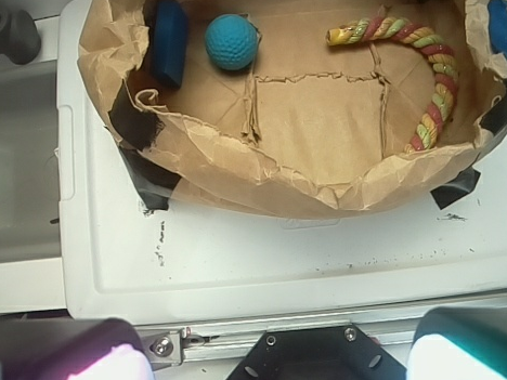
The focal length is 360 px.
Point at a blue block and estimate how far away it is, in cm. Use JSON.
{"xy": [170, 39], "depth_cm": 27.1}
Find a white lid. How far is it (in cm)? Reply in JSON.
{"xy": [316, 253], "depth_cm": 28.2}
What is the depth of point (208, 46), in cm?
27.0
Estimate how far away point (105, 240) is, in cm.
28.8
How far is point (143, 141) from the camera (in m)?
0.18
